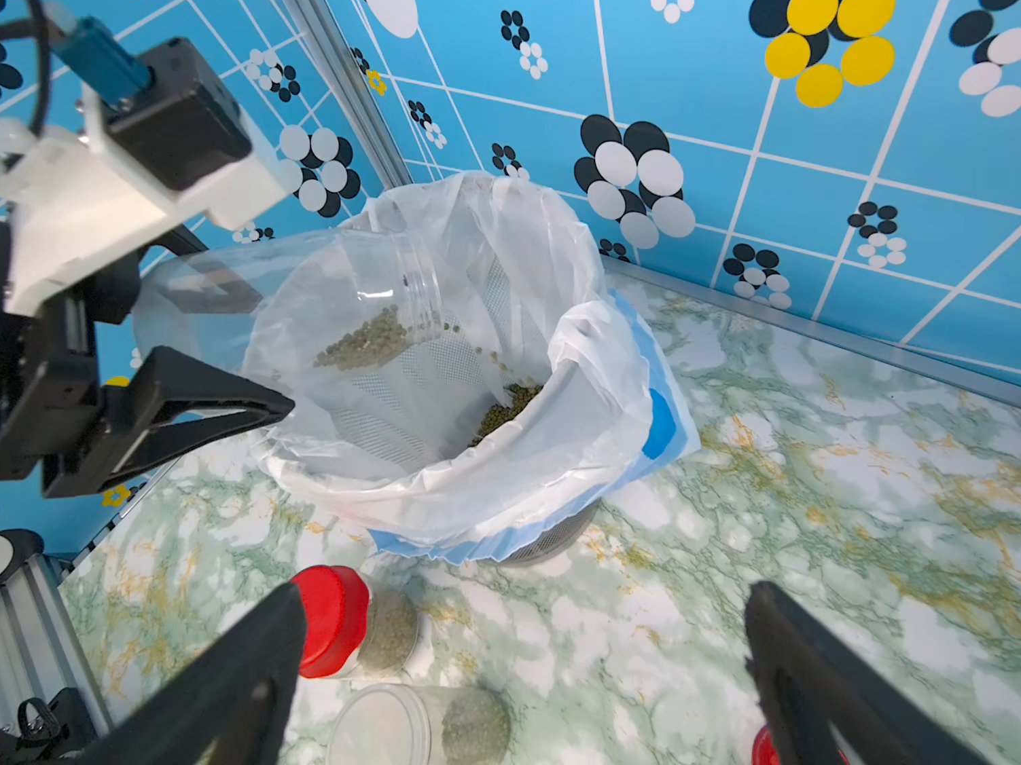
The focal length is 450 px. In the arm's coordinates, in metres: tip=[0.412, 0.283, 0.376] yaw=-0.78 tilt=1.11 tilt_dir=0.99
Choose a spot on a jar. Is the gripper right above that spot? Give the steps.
Jar: at (458, 726)
Where the gripper would land: (677, 668)
Error right in the image: about -0.165 m
Error up in the image: about -0.038 m
Image right, in the arm's axes = (cos(yaw), sin(yaw)) = (cos(-0.78), sin(-0.78)) = (0.711, -0.703)
Image up, in the arm's axes = (-sin(yaw), cos(yaw)) = (0.703, 0.711)
Move = error right * image right + error up * image up = -0.165 * (0.711, -0.703) + (-0.038) * (0.703, 0.711) = (-0.144, 0.089) m
New position = tip + move = (0.412, 0.283) + (-0.144, 0.089) = (0.268, 0.372) m
Distance to move = sqrt((-0.144)^2 + 0.089^2) = 0.169 m
Lined up (within 0.02 m)? 0.169 >= 0.02, so no
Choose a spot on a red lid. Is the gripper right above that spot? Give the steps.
Red lid: at (331, 630)
Where the gripper would land: (677, 668)
Error right in the image: about -0.249 m
Error up in the image: about 0.018 m
Image right, in the arm's axes = (cos(yaw), sin(yaw)) = (cos(-0.78), sin(-0.78)) = (0.711, -0.703)
Image up, in the arm's axes = (-sin(yaw), cos(yaw)) = (0.703, 0.711)
Move = error right * image right + error up * image up = -0.249 * (0.711, -0.703) + 0.018 * (0.703, 0.711) = (-0.164, 0.188) m
New position = tip + move = (0.412, 0.283) + (-0.164, 0.188) = (0.248, 0.471) m
Distance to move = sqrt((-0.164)^2 + 0.188^2) = 0.249 m
Lined up (within 0.02 m)? 0.249 >= 0.02, so no
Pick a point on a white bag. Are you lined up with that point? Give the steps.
White bag: at (526, 322)
Where the gripper would land: (677, 668)
Error right in the image: about -0.068 m
Error up in the image: about 0.232 m
Image right, in the arm's axes = (cos(yaw), sin(yaw)) = (cos(-0.78), sin(-0.78)) = (0.711, -0.703)
Image up, in the arm's axes = (-sin(yaw), cos(yaw)) = (0.703, 0.711)
Move = error right * image right + error up * image up = -0.068 * (0.711, -0.703) + 0.232 * (0.703, 0.711) = (0.115, 0.213) m
New position = tip + move = (0.412, 0.283) + (0.115, 0.213) = (0.527, 0.496) m
Distance to move = sqrt(0.115^2 + 0.213^2) = 0.242 m
Lined up (within 0.02 m)? 0.242 >= 0.02, so no
